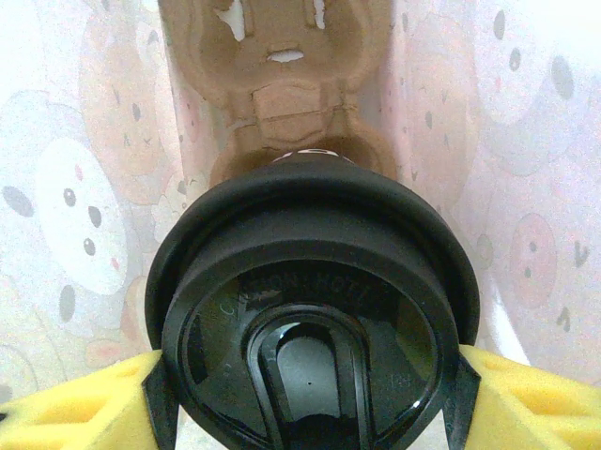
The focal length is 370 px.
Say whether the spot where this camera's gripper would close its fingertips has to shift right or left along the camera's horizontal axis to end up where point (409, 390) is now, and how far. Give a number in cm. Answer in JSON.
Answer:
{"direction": "right", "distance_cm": 2.4}

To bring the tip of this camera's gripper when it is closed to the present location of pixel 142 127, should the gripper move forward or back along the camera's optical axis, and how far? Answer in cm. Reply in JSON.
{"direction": "forward", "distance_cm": 6.1}

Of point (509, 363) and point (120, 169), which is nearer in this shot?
point (509, 363)

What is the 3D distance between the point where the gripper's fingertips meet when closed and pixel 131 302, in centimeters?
7.4

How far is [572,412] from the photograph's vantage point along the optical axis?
0.216 feet

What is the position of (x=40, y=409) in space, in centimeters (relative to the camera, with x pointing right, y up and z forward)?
(-4.8, -3.4, 6.6)

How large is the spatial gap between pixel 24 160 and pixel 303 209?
0.241ft

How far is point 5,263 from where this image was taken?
0.08 m

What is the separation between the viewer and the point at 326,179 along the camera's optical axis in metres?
0.08

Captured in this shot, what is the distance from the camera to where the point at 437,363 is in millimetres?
83

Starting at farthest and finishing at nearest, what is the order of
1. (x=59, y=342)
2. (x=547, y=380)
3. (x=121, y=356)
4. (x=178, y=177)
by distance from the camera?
(x=178, y=177), (x=121, y=356), (x=59, y=342), (x=547, y=380)

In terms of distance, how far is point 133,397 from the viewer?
70 millimetres

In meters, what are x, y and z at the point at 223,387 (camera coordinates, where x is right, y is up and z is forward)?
(-0.019, -0.039, 0.087)

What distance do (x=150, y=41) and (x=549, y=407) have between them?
189mm

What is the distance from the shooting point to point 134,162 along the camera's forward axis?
14.7 centimetres

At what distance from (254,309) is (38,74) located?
3.43 inches

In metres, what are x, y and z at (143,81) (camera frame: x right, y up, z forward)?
(-0.068, 0.062, 0.155)

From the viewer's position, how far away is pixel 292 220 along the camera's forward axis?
0.250 feet

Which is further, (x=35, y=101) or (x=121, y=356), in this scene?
(x=121, y=356)

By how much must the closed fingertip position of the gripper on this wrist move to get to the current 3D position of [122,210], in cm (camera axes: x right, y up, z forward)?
(-6.9, 4.2, 4.3)

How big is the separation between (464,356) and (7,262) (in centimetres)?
10.8

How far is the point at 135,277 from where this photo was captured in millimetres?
137

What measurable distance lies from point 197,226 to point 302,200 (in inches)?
0.99

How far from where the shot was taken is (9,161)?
8.8 cm

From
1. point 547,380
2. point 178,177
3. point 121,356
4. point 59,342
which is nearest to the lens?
point 547,380

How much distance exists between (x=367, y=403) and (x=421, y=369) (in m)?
0.01

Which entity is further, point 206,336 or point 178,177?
point 178,177
